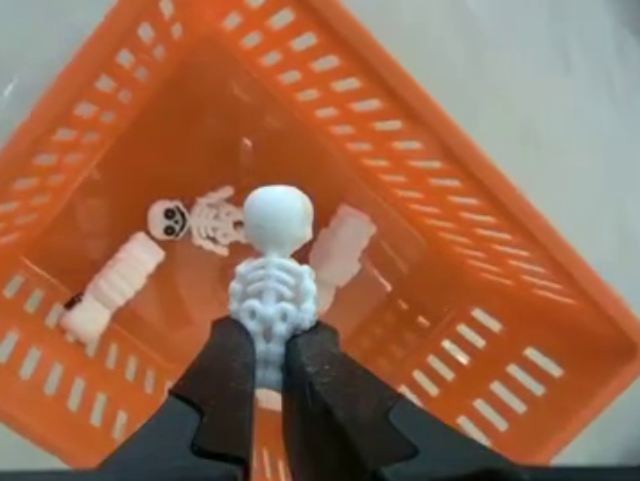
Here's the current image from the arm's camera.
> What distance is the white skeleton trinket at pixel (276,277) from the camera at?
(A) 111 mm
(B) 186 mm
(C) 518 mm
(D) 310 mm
A
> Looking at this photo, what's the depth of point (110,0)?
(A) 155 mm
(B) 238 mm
A
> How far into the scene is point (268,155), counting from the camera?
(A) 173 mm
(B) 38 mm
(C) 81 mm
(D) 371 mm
A
